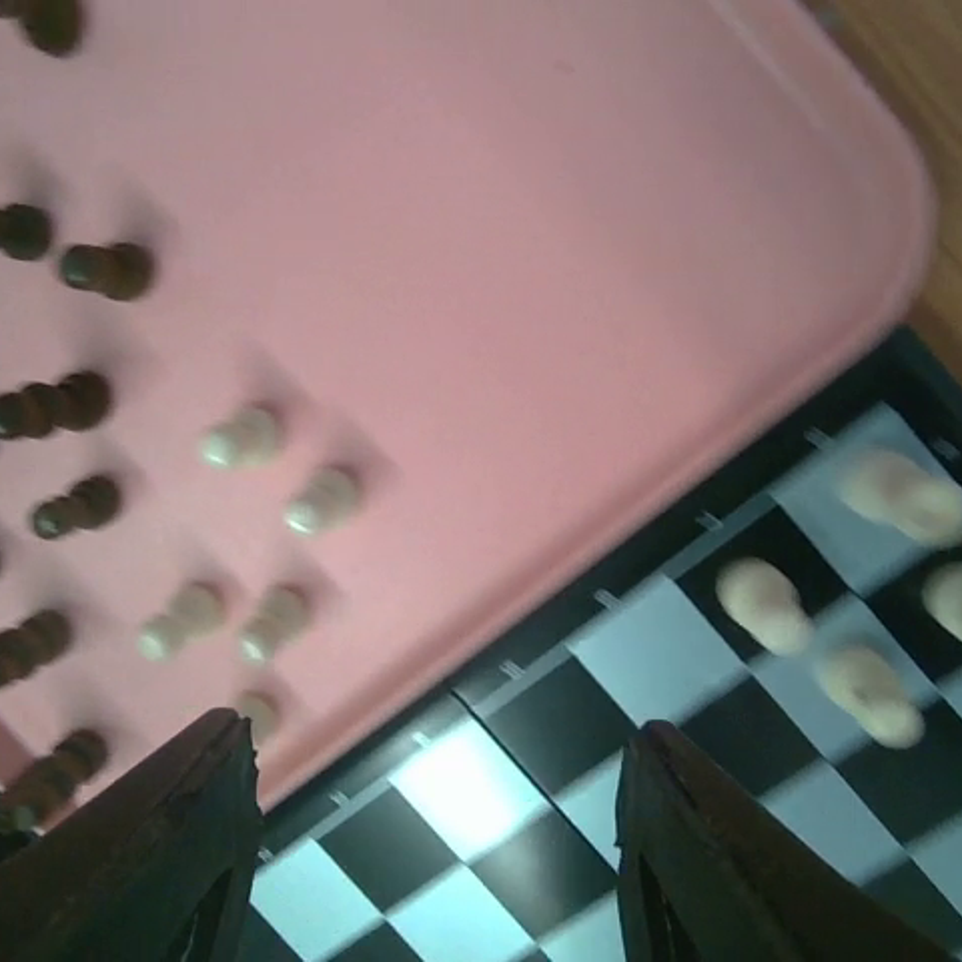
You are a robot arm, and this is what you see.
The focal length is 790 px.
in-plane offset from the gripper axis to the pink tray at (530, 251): Right 2 cm, then up 4 cm.
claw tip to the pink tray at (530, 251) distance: 14 cm.
